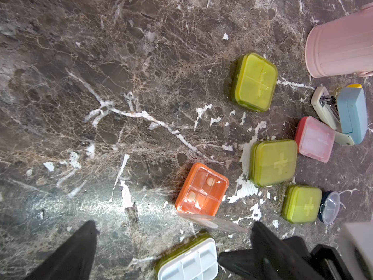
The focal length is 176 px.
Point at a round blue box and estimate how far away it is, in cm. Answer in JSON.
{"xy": [330, 207], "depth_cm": 39.6}
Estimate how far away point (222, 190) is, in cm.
25.5
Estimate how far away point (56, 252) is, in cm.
7.0
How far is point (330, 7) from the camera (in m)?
0.345
